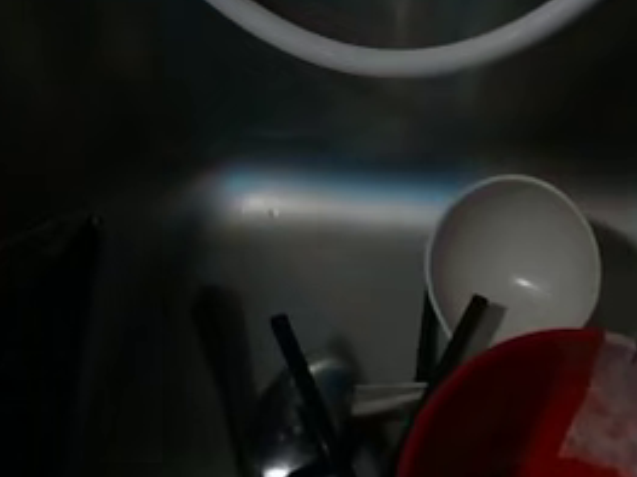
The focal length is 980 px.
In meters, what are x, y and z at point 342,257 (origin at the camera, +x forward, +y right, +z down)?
(0.456, 0.011, 0.007)

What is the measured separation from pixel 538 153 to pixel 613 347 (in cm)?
11.5

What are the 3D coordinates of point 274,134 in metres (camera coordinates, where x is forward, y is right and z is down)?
(0.456, -0.020, -0.049)

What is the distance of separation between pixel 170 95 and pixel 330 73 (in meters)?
0.071

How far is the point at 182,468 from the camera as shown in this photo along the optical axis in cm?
41.9

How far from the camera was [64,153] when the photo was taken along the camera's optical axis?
1.409 ft

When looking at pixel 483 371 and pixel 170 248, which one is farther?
pixel 170 248

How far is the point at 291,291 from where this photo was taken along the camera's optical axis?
45.5cm

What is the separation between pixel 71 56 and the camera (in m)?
0.401

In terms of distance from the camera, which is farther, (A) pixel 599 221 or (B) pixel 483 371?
(A) pixel 599 221

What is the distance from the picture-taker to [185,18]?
1.309 ft

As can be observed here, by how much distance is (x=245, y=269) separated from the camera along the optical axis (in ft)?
1.527

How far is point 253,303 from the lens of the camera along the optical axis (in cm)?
45.6

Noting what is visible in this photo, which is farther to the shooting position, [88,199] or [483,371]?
[88,199]

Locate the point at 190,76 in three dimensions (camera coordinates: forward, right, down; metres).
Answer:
(0.424, -0.056, -0.071)

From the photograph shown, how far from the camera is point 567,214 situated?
387mm

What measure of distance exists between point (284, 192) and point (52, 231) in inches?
14.52

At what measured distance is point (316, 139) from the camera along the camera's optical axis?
1.491ft

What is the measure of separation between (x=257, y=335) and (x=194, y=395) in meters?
0.037

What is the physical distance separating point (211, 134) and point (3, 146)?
95 mm

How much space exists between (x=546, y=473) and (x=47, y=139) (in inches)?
9.50
